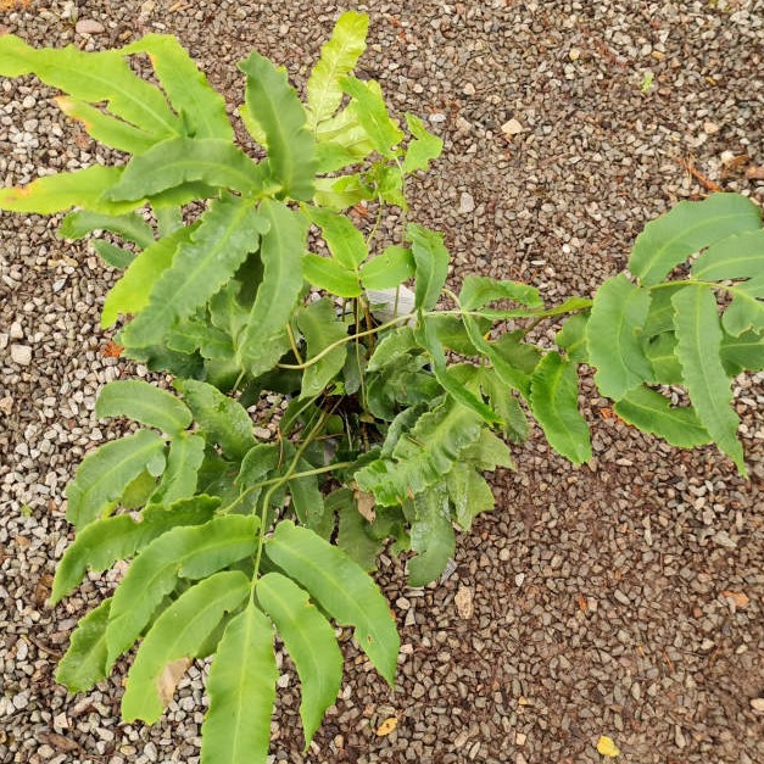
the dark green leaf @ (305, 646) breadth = 3.6 cm.
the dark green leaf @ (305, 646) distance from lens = 91.6 cm.
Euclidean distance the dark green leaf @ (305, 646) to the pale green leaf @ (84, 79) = 43.1 cm.
